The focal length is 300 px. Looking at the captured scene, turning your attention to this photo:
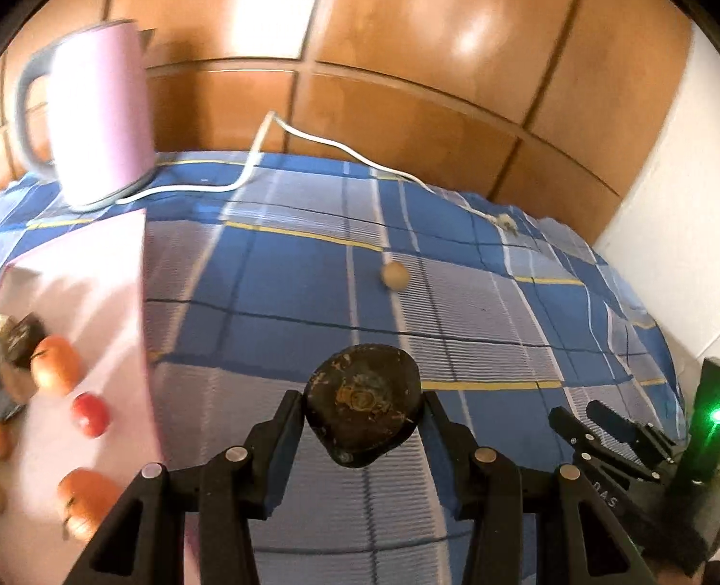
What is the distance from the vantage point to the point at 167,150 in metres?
0.390

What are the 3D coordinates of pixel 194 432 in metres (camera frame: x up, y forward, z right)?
(-0.076, 0.133, -0.094)

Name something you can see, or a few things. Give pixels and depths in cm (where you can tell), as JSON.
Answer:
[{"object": "blue checked tablecloth", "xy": [458, 311], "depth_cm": 26.8}, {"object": "pink tray", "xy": [98, 282]}, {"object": "dark wrinkly fruit", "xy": [362, 403], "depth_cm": 9.9}, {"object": "pink kettle", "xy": [100, 114]}, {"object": "small tan round fruit", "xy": [394, 275], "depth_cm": 25.5}]

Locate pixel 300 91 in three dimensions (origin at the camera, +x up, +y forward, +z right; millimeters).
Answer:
(310, 369, -88)

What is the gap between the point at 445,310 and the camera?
0.266 meters

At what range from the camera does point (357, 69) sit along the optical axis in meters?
0.351

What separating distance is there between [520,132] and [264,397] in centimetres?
56.1

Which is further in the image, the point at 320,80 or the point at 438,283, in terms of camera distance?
the point at 320,80

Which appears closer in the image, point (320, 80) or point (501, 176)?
point (320, 80)

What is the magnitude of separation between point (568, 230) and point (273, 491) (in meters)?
0.710

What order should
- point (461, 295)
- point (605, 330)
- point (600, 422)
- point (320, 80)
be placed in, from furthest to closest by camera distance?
1. point (320, 80)
2. point (605, 330)
3. point (461, 295)
4. point (600, 422)

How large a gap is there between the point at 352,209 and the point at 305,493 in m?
0.299

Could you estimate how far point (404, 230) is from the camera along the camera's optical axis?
13.45 inches

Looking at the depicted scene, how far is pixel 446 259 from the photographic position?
322 millimetres

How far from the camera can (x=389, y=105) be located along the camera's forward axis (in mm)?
394

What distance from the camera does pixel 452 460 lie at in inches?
2.63

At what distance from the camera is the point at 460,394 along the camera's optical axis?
0.201m

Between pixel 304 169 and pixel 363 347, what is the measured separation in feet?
1.148
